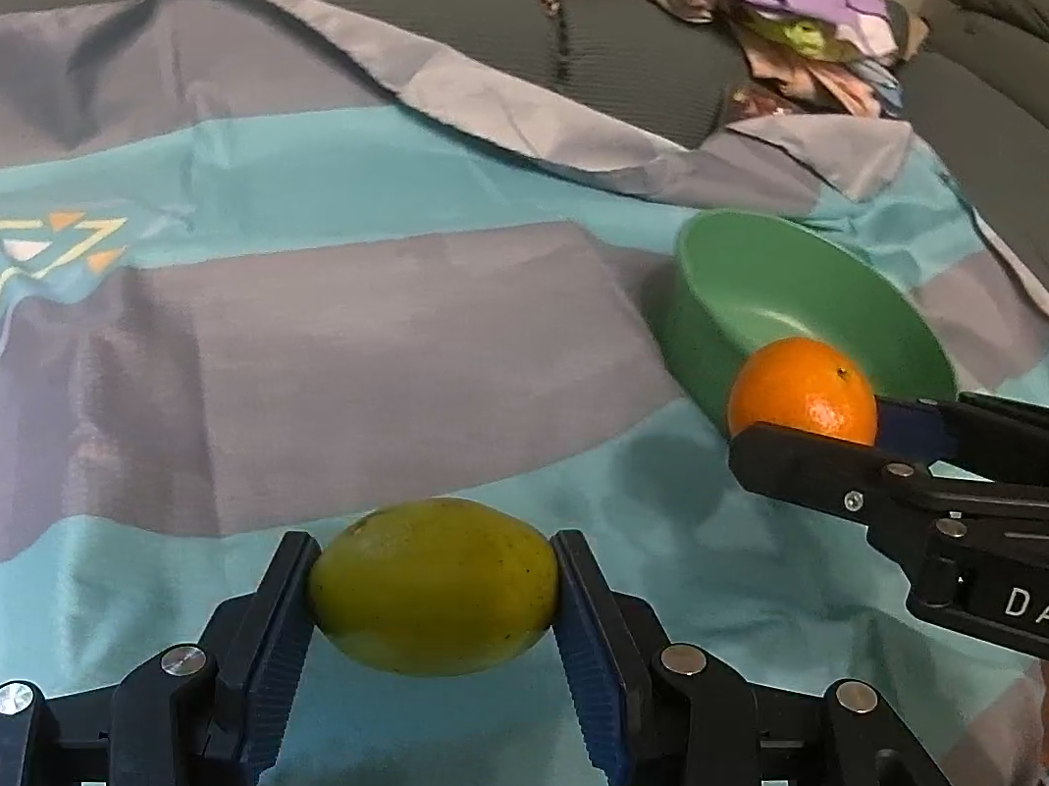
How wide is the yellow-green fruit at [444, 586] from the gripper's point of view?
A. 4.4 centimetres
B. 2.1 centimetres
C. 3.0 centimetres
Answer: A. 4.4 centimetres
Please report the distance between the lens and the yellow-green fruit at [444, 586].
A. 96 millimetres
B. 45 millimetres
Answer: A. 96 millimetres
